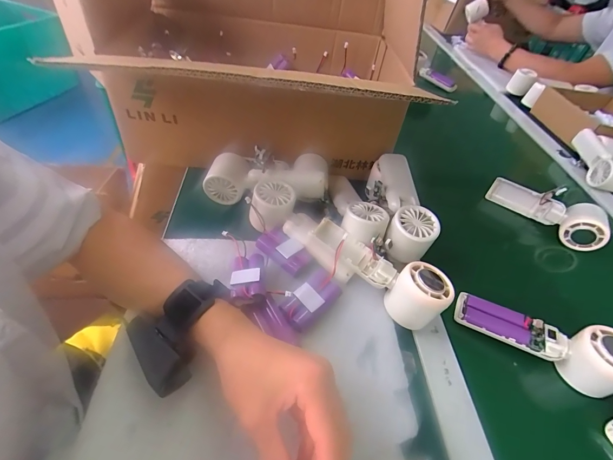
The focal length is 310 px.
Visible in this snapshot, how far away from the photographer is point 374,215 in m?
0.387

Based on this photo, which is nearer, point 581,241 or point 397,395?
point 397,395

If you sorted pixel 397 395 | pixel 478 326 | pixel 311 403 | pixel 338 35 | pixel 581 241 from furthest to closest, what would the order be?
1. pixel 338 35
2. pixel 581 241
3. pixel 478 326
4. pixel 397 395
5. pixel 311 403

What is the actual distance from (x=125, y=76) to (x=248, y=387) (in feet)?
1.283

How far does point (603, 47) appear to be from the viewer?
3.395 ft

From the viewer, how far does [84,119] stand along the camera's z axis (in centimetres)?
203.0

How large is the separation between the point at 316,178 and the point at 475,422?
0.312 meters

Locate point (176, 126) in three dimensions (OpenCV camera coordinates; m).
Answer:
(-0.184, -0.145, 0.433)

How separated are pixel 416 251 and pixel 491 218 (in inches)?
10.98

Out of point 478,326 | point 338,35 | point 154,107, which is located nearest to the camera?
point 478,326

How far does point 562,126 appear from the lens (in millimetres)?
840

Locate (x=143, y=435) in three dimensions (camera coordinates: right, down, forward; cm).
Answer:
(-13.1, 16.5, 24.8)

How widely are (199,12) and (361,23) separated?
29.0cm

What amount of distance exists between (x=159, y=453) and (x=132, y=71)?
15.97 inches

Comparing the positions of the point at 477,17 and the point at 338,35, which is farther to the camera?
the point at 477,17

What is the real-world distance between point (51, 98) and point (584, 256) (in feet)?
8.979

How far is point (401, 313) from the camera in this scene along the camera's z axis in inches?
13.32

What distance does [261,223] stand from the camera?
0.400m

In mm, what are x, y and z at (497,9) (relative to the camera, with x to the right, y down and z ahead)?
(751, -871, 1244)

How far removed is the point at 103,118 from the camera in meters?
2.057

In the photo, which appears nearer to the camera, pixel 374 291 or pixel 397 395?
pixel 397 395

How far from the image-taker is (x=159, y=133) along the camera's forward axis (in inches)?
17.37

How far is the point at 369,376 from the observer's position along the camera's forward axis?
30.3 centimetres
